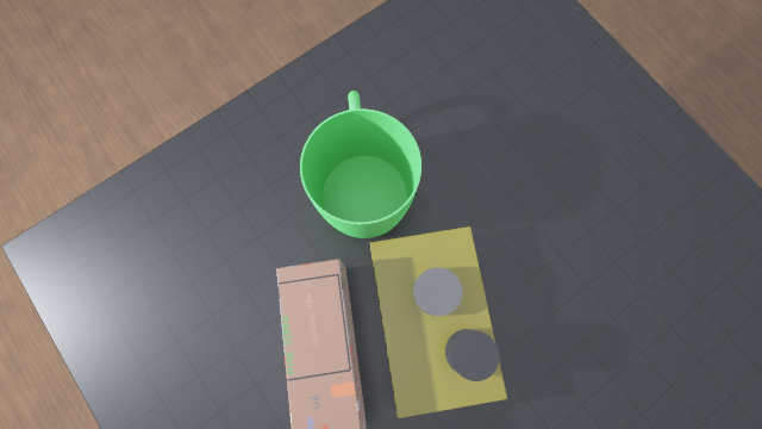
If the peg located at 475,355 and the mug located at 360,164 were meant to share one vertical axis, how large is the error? 0.172 m
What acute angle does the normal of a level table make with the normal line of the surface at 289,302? 0°
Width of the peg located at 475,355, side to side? 0.038 m
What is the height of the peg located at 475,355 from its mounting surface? 0.029 m
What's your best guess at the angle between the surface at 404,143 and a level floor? 89°
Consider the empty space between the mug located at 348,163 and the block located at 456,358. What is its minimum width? 0.007 m
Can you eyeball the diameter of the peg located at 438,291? 0.040 m
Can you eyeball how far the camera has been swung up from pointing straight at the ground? 13°
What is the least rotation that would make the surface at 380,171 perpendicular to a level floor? 90°
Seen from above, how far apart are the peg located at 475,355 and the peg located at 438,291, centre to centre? 0.056 m
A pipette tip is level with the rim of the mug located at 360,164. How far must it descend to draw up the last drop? 0.090 m
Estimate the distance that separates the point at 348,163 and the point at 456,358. 0.213 m
